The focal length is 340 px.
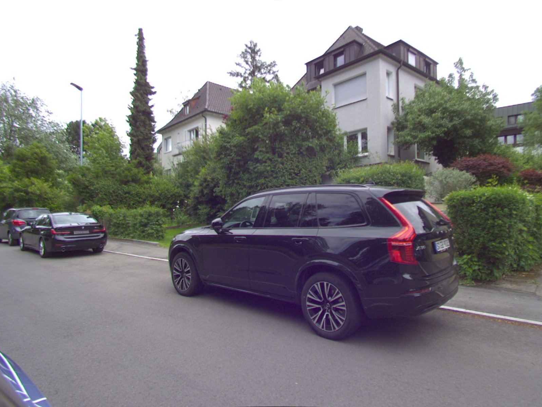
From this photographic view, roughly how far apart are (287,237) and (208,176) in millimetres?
13757

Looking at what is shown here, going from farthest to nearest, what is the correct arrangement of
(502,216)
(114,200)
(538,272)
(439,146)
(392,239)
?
(114,200) > (439,146) > (538,272) > (502,216) > (392,239)

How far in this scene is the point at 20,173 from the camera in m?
23.4

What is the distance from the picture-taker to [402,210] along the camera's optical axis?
349 centimetres

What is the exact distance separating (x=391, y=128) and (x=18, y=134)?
30848 millimetres

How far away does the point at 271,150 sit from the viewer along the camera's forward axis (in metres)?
13.4

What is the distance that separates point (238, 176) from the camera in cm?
1371

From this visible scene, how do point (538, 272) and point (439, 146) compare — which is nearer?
point (538, 272)

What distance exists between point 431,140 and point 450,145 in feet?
6.88

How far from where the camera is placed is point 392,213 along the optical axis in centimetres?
346

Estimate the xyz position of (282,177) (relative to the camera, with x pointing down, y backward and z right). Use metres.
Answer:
(-0.97, -12.80, 0.42)

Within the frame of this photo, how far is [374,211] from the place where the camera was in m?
3.62

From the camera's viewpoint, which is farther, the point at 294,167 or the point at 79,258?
the point at 294,167

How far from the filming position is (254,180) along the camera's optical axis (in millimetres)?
13098

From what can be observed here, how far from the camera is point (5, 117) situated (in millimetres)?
30904

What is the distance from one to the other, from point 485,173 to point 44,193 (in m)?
25.8

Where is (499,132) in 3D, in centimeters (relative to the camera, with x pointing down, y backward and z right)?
(-336, -1622, 1117)

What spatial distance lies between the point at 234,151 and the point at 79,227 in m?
5.99

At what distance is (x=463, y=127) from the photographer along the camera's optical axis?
1492 cm

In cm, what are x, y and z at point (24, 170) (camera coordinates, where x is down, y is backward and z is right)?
(-220, -2377, -1696)

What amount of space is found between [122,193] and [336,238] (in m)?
17.4

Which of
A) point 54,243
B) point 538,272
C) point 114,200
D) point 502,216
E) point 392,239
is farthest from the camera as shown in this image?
point 114,200
